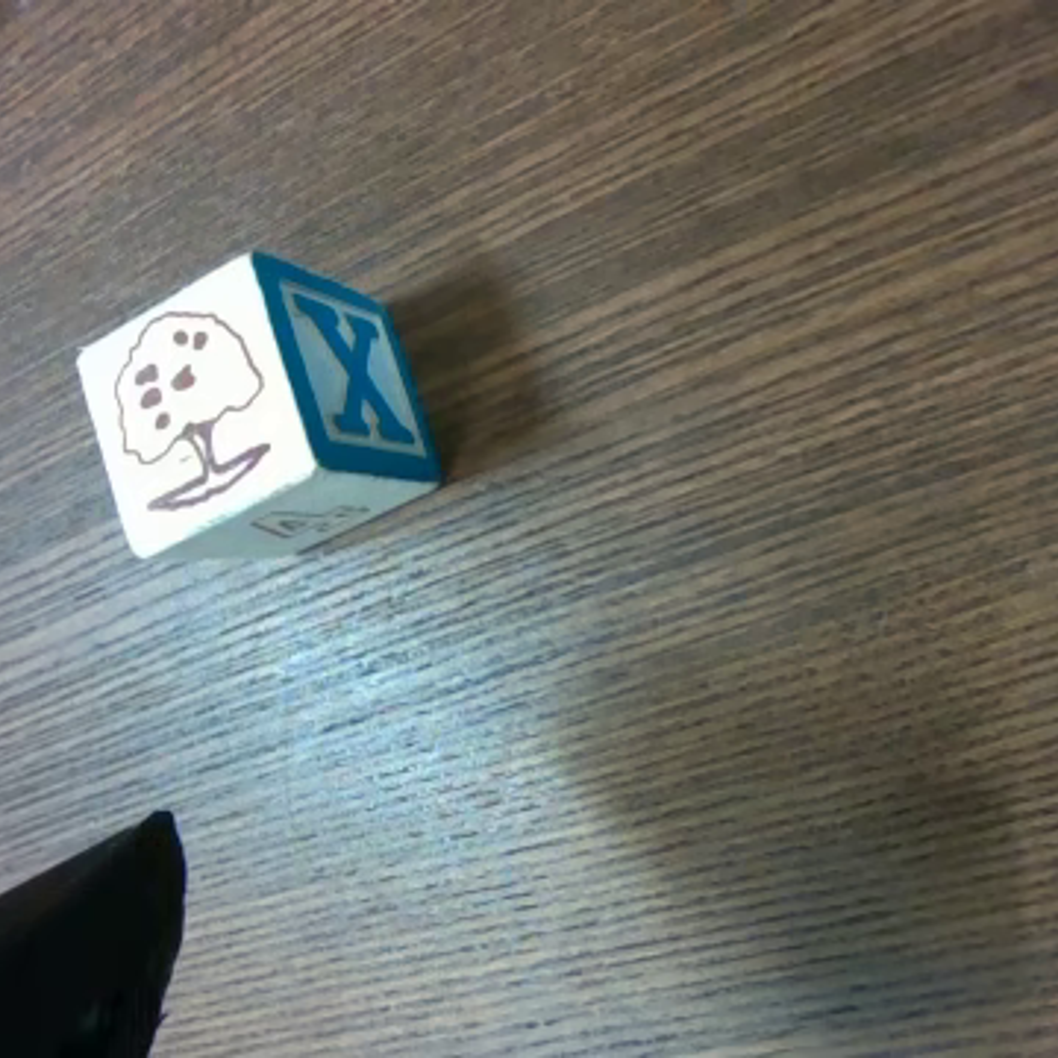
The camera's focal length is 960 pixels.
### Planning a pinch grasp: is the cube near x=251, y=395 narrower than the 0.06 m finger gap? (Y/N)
Y.

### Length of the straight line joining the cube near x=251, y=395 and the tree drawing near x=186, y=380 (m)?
0.010 m.

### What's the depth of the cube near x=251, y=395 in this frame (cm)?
11.6 cm.

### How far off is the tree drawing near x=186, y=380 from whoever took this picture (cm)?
11.8 cm.

